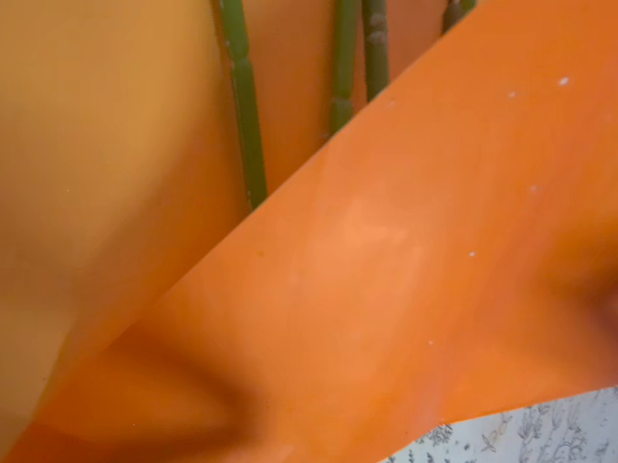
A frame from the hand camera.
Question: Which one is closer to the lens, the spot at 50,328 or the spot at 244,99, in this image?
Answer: The spot at 50,328

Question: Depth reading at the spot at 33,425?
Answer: Approx. 77 millimeters

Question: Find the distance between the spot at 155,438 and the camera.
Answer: Approx. 93 millimeters

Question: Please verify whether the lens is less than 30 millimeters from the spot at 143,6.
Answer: No

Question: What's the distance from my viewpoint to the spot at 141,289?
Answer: Approx. 91 millimeters

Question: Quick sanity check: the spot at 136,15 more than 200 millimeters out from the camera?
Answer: No

